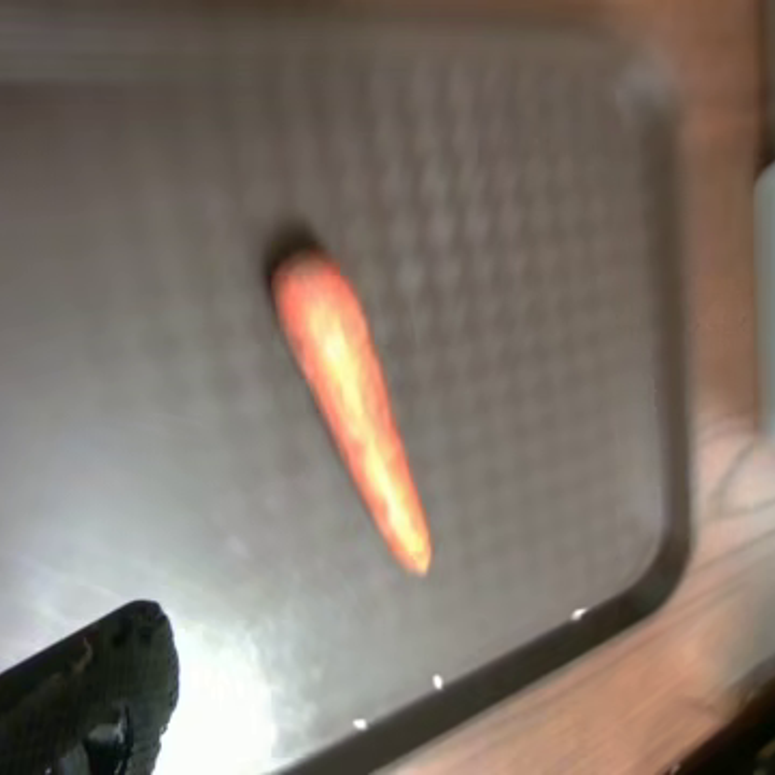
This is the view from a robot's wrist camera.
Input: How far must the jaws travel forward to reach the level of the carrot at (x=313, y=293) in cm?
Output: 15.6 centimeters or so.
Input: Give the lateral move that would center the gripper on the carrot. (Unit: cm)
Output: About 5.7 centimeters to the left, I think.
